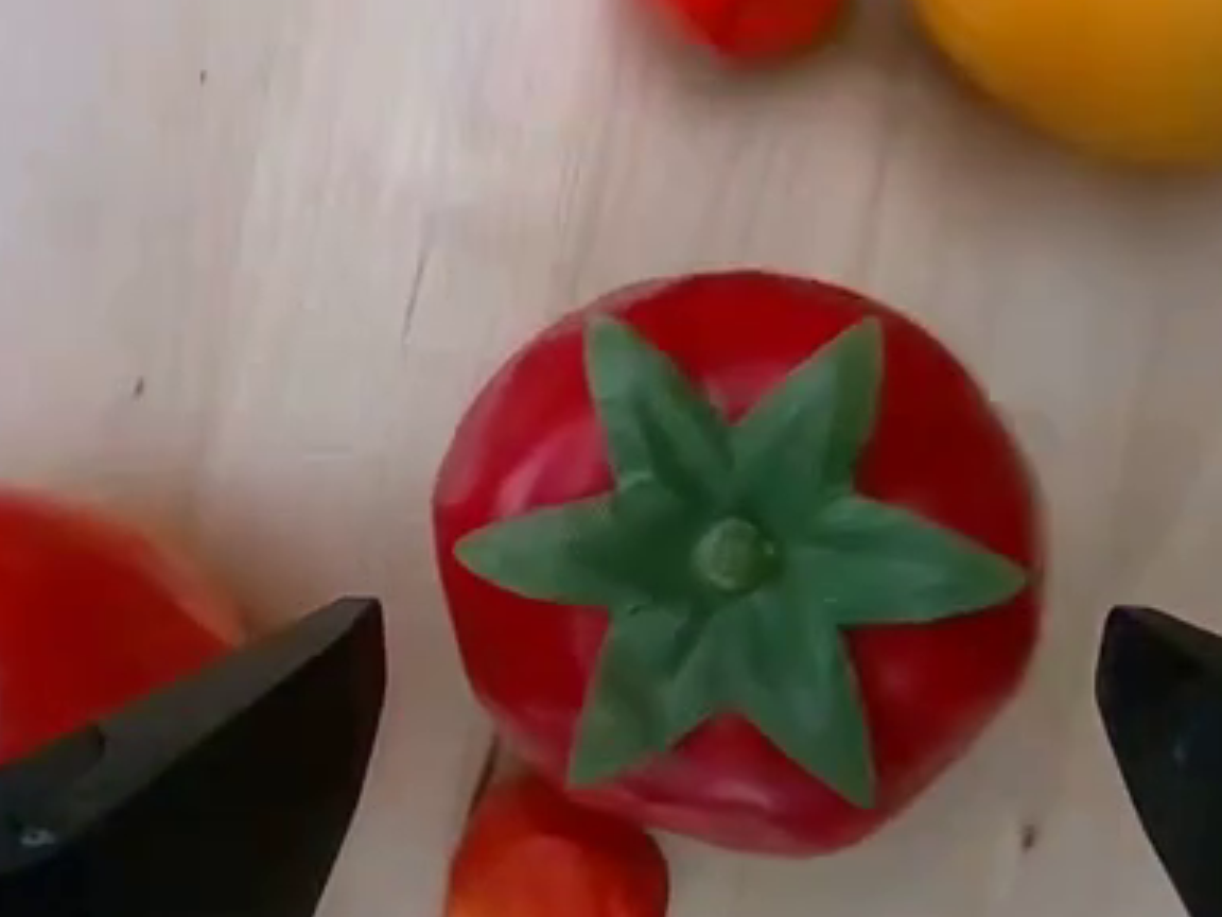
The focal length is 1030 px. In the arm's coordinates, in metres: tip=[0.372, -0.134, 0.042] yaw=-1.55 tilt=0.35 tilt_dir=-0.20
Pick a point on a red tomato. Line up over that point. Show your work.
Red tomato: at (736, 561)
Going straight down, the gripper lands at: (712, 656)
Offset right in the image ≈ -0.002 m
Offset up in the image ≈ 0.012 m
Image right, in the arm's axes = (cos(yaw), sin(yaw)) = (cos(-1.55), sin(-1.55)) = (0.021, -1.000)
Image up, in the arm's axes = (-sin(yaw), cos(yaw)) = (1.000, 0.021)
Move = offset right · image right + offset up · image up = -0.002 · (0.021, -1.000) + 0.012 · (1.000, 0.021) = (0.012, 0.002) m
Goal = tip + move = (0.372, -0.134) + (0.012, 0.002) = (0.384, -0.132) m
Distance to move = √(0.012² + 0.002²) = 0.012 m
Lined up already (within 0.02 m)? 0.012 < 0.02, so yes
